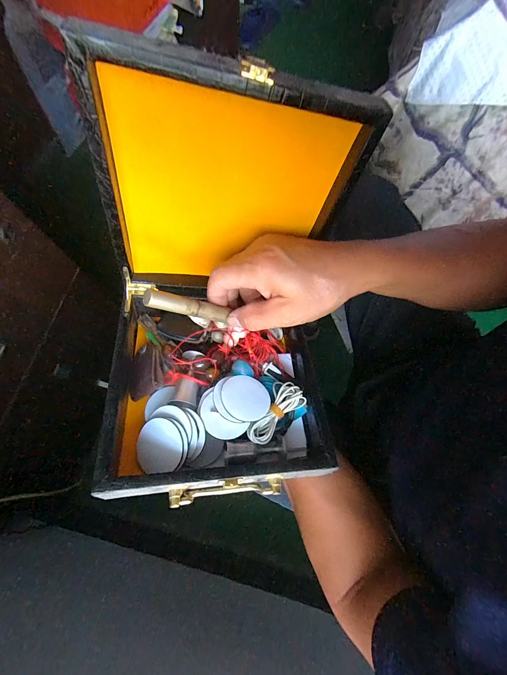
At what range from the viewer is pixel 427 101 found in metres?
0.461

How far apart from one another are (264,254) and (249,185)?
0.066 m

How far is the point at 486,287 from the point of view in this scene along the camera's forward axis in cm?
28.1

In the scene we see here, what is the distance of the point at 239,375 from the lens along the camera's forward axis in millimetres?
286

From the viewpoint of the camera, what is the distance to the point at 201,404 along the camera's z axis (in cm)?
26.8

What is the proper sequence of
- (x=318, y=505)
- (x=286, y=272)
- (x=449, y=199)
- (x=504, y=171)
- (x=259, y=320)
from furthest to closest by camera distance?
1. (x=449, y=199)
2. (x=504, y=171)
3. (x=318, y=505)
4. (x=259, y=320)
5. (x=286, y=272)

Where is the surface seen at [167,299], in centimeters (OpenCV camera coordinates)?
(-6.9, -3.1, 22.6)

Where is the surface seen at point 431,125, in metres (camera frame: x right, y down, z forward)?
(0.304, -0.362, 0.478)

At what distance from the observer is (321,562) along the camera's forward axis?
291mm

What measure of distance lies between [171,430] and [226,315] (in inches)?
4.55

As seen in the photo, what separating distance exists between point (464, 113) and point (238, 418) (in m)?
0.592

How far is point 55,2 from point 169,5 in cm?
35.1

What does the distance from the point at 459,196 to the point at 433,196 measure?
0.145 feet

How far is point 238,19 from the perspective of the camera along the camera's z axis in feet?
3.567

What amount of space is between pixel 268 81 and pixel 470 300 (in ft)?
0.914

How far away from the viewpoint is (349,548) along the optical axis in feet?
0.913

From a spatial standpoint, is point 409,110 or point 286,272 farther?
point 409,110

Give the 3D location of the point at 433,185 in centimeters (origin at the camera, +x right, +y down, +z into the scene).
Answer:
(34.1, -28.8, 53.1)

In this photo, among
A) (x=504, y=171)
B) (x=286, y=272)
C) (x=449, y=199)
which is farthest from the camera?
(x=449, y=199)

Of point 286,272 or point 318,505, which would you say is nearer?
point 286,272

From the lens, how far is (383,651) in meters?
0.209

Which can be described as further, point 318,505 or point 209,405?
point 318,505

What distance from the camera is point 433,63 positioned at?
1.432 ft
